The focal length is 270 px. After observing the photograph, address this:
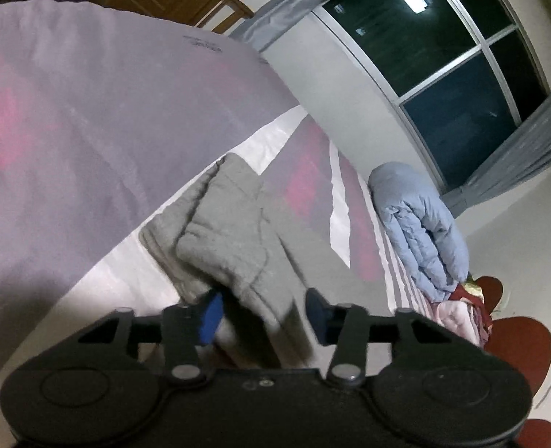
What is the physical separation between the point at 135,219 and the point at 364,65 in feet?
5.580

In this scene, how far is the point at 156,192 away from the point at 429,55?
1893 mm

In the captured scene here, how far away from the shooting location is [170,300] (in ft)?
0.484

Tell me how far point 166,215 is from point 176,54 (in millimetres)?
317

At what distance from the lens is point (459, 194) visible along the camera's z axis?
5.290 ft

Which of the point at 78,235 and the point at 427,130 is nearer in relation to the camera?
the point at 78,235

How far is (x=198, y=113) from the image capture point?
29.6cm

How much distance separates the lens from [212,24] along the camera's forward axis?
4.208 feet

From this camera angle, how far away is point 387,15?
4.004ft

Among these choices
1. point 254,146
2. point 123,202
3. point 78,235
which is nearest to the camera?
point 78,235

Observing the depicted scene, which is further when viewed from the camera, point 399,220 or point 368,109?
point 368,109

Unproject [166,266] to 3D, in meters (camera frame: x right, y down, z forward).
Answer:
(-0.065, 0.025, 0.153)

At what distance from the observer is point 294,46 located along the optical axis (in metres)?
1.360

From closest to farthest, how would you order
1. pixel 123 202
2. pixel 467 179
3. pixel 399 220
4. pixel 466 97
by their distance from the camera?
pixel 123 202, pixel 399 220, pixel 466 97, pixel 467 179

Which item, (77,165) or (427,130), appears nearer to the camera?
(77,165)

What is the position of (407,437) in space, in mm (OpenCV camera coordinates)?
(26, 41, 35)

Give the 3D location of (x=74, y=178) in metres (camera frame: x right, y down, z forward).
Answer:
(-0.118, -0.028, 0.127)

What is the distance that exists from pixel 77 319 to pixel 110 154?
11.6 centimetres

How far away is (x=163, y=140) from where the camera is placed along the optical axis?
0.218 metres

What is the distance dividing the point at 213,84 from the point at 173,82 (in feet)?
0.365

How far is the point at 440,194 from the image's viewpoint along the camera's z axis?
1747 millimetres

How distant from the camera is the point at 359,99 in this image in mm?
1497

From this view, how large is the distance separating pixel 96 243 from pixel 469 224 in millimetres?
2337
